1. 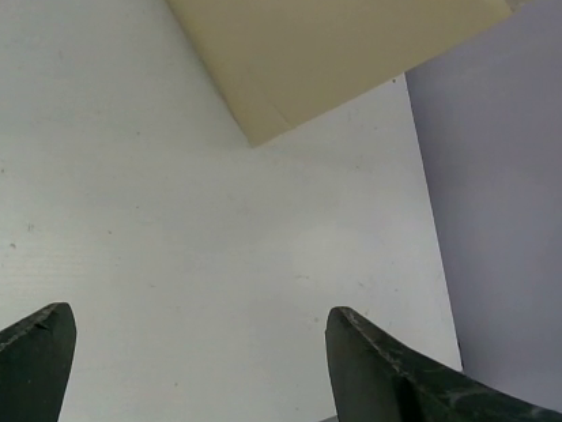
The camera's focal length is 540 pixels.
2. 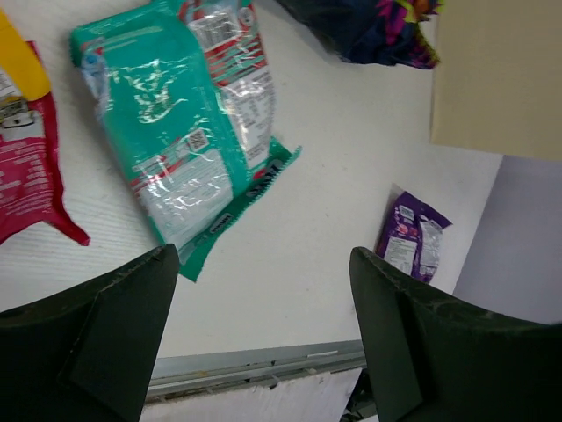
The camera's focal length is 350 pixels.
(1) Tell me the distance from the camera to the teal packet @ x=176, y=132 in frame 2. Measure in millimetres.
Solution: The teal packet @ x=176, y=132 in frame 2 has a depth from the camera of 207 mm.
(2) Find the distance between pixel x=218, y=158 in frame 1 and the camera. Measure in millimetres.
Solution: Seen from the camera, pixel x=218, y=158 in frame 1 lies at a depth of 538 mm.
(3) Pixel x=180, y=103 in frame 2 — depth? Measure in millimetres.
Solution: From where the picture was taken, pixel x=180, y=103 in frame 2 is about 204 mm away.
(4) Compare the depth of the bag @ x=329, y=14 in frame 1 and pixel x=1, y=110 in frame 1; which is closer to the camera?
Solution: Between the bag @ x=329, y=14 in frame 1 and pixel x=1, y=110 in frame 1, the one that comes first in depth is pixel x=1, y=110 in frame 1.
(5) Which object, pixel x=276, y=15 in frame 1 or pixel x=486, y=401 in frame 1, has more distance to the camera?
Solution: Of pixel x=276, y=15 in frame 1 and pixel x=486, y=401 in frame 1, the one sitting further away is pixel x=276, y=15 in frame 1.
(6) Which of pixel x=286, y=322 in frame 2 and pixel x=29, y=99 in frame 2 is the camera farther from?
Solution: Given pixel x=286, y=322 in frame 2 and pixel x=29, y=99 in frame 2, the farther one from the lens is pixel x=286, y=322 in frame 2.
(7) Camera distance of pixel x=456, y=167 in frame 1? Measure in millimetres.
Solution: The photo places pixel x=456, y=167 in frame 1 at a depth of 904 mm.
